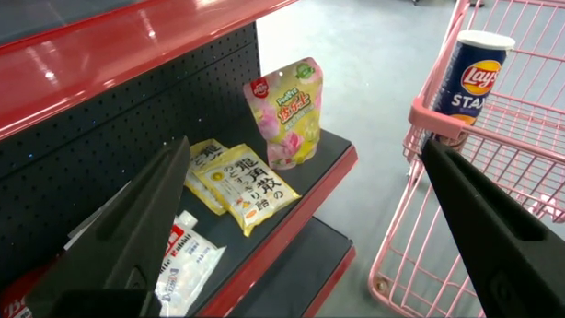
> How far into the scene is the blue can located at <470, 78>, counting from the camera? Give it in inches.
16.4 inches
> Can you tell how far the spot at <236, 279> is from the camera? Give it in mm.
505 millimetres
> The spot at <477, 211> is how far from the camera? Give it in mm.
91 millimetres
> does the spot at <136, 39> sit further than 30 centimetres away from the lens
No
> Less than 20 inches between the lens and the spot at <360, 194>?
No
